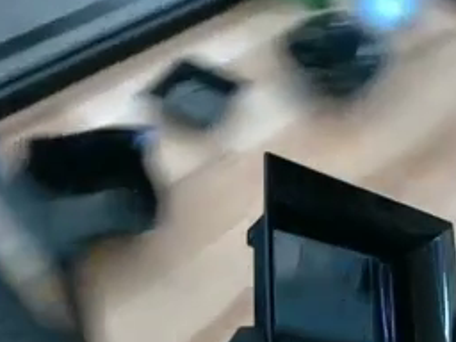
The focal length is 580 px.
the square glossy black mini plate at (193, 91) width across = 5.9 centimetres
